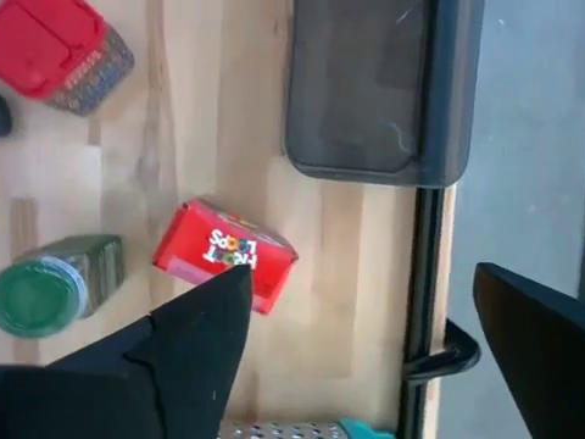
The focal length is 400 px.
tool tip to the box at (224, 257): 13 cm.
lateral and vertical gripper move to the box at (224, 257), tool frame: 7 cm to the left and 4 cm down.
